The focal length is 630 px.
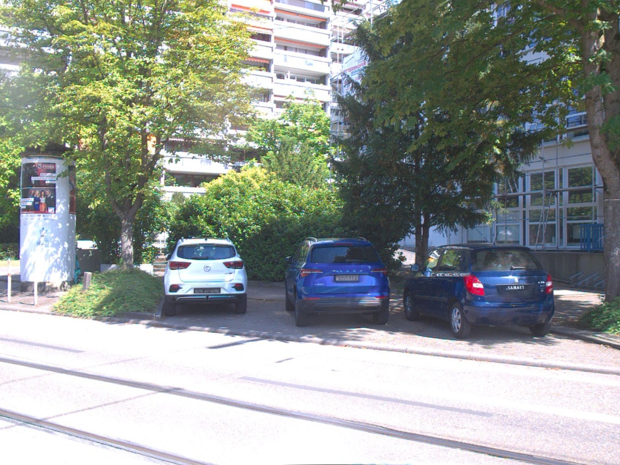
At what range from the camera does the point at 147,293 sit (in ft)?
47.7

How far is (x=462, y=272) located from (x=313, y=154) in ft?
136

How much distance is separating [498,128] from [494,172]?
1.15 m

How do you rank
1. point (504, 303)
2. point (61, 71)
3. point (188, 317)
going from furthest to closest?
point (61, 71) > point (188, 317) > point (504, 303)

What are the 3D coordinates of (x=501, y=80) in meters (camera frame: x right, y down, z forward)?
(4.32, -3.27, 13.98)

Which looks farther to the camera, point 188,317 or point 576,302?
point 576,302

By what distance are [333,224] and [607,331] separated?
1089cm

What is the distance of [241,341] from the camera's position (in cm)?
1021

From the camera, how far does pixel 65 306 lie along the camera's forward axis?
14564 mm

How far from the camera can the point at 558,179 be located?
23.0m

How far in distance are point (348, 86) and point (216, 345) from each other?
9.69 m

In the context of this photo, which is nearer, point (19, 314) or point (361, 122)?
point (19, 314)

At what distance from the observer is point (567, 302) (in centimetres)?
1536

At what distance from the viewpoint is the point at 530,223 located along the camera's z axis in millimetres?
24234

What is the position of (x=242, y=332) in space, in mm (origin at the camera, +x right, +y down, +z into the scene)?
(-1187, 1680, 11096)

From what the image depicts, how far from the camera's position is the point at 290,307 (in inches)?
567

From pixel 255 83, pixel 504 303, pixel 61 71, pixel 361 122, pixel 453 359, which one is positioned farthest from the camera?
pixel 61 71

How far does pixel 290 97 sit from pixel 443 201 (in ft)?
124

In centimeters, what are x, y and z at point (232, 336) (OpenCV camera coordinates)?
(-133, 169, 1077)

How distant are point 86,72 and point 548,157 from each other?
53.7 ft

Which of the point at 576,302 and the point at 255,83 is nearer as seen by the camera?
the point at 576,302

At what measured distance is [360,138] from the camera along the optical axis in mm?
17648

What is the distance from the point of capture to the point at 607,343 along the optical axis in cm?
935
